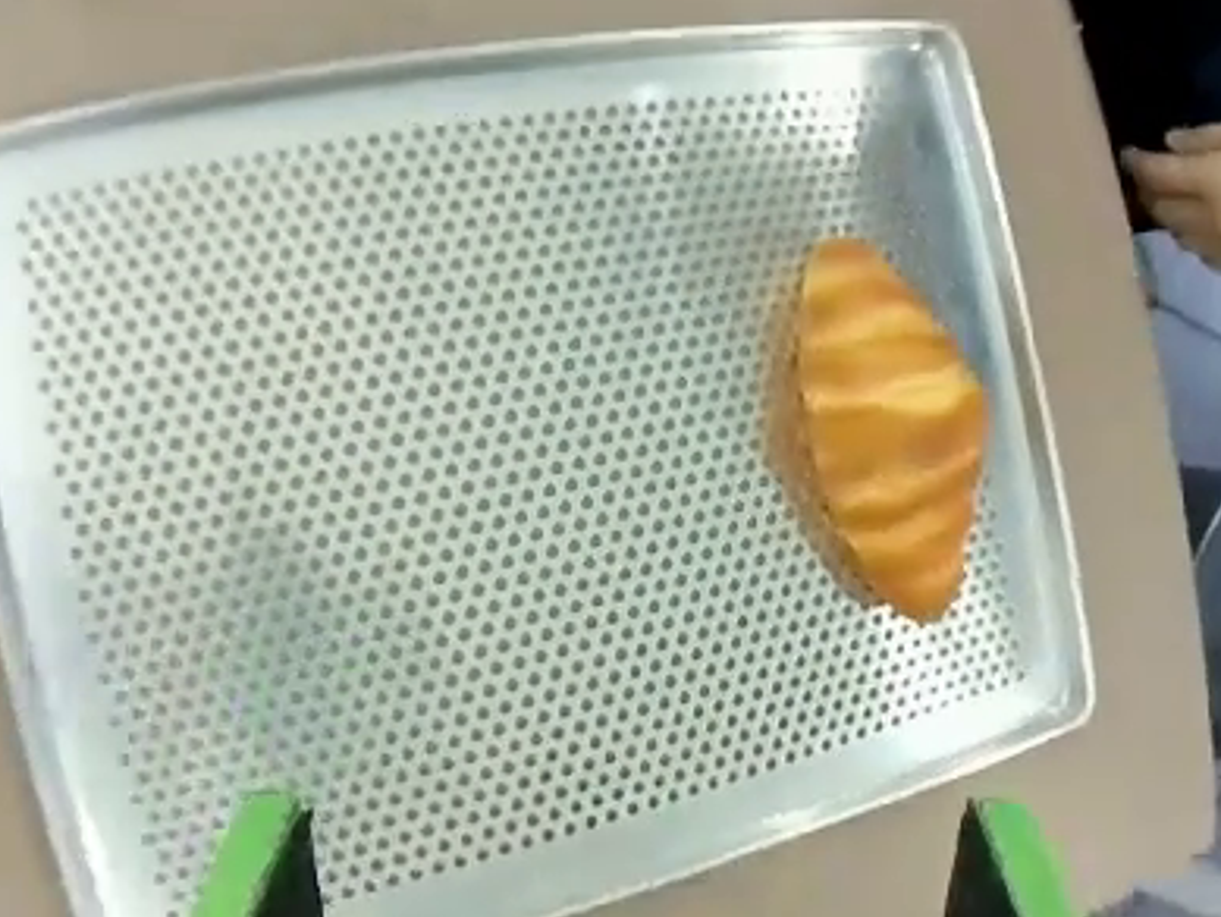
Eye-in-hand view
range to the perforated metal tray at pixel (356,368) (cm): 37.5
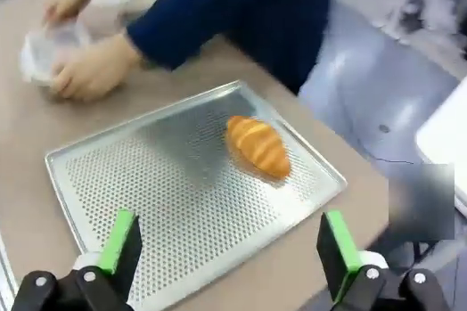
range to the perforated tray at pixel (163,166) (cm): 50.5
